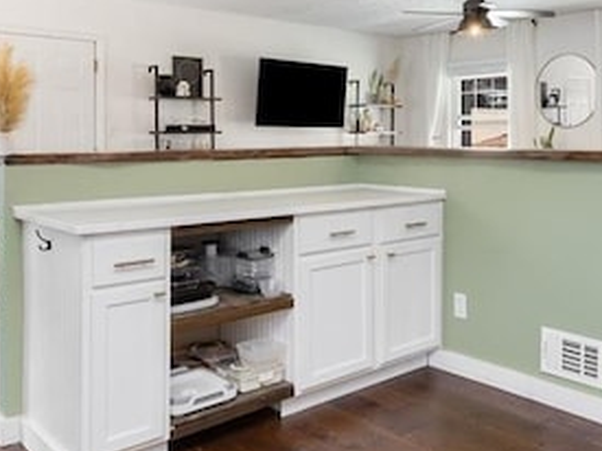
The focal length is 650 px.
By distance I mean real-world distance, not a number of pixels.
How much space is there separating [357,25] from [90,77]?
289 cm

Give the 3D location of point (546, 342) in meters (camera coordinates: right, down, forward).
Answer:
(1.08, 0.50, 2.82)

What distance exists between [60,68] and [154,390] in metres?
4.09

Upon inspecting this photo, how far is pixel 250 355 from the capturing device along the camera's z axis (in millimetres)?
2852

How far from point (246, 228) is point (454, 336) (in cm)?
122

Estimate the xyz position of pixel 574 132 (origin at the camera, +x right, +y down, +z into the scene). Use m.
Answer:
(2.77, -0.94, 6.23)

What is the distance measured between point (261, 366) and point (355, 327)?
451 millimetres

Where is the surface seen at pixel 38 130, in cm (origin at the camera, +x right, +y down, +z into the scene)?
(-217, -83, 569)

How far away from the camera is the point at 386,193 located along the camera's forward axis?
3.28 m

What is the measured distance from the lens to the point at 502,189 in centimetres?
293

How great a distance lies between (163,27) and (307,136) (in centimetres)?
206

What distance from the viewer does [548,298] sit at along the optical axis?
9.17ft

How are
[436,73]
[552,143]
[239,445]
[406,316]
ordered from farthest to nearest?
1. [436,73]
2. [552,143]
3. [406,316]
4. [239,445]

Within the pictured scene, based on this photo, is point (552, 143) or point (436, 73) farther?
point (436, 73)

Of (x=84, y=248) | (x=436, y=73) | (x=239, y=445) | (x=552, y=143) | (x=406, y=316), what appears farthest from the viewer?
(x=436, y=73)

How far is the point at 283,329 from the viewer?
2844mm

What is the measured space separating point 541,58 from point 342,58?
7.55 ft

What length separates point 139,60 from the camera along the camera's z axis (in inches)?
241

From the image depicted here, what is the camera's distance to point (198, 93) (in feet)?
21.1

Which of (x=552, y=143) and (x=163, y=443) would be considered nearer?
(x=163, y=443)

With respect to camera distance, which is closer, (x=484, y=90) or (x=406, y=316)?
(x=406, y=316)

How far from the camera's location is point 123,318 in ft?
7.71

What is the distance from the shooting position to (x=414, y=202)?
3051 millimetres
